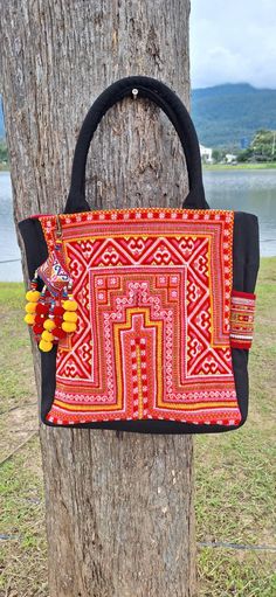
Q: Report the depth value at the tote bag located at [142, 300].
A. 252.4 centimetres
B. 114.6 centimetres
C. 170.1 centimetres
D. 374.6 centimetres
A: B
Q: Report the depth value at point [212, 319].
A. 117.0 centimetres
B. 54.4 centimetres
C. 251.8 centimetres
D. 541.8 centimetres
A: A
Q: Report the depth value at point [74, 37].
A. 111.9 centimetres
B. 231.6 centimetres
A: A
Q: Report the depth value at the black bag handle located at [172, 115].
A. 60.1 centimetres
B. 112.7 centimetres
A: B
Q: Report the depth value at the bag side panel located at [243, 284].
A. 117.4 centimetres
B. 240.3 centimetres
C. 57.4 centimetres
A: A
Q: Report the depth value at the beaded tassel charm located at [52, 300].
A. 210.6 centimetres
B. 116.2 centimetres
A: B
